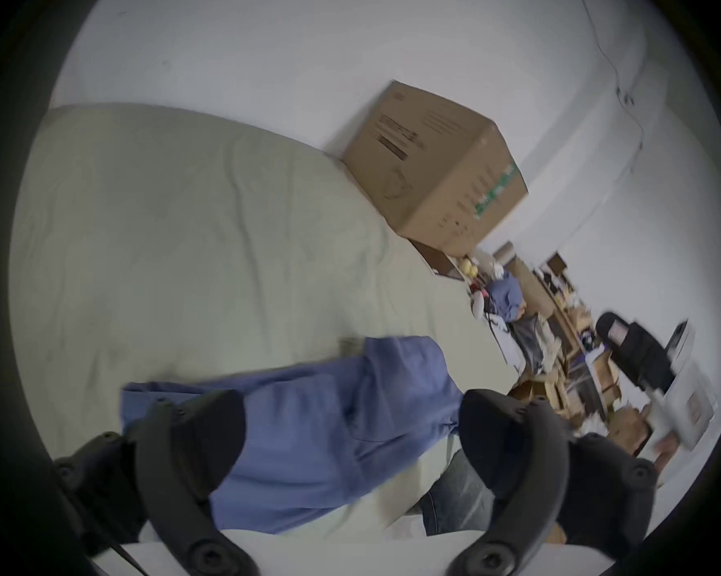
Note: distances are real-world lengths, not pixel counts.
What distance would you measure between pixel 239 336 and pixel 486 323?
78.3 centimetres

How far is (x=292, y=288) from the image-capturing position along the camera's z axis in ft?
1.065

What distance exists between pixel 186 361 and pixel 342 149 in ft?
3.720

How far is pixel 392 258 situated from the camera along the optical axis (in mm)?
594

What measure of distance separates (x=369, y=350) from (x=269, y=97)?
989 millimetres

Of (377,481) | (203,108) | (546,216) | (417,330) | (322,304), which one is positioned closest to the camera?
(377,481)

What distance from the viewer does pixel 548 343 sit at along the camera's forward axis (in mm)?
1065

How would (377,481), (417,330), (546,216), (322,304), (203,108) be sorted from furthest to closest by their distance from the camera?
(546,216)
(203,108)
(417,330)
(322,304)
(377,481)

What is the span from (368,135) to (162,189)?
894mm

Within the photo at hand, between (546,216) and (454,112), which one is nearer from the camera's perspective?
(454,112)

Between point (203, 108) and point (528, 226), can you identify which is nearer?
point (203, 108)

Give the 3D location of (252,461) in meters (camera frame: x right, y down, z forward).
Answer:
(-0.095, 0.156, 0.152)

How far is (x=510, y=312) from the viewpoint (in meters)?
0.938

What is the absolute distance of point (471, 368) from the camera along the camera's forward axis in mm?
493

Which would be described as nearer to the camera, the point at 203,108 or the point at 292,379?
the point at 292,379

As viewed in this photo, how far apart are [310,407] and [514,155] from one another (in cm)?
217.9

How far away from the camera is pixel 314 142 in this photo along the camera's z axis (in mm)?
919

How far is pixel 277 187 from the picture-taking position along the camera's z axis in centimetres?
48.7

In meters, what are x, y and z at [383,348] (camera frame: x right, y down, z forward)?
(0.031, 0.084, 0.308)

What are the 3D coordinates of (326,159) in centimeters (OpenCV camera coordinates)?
(-14.3, -55.3, 88.6)

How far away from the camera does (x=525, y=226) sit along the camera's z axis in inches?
90.04

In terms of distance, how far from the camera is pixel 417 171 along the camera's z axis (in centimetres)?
69.6

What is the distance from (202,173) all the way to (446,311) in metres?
0.670
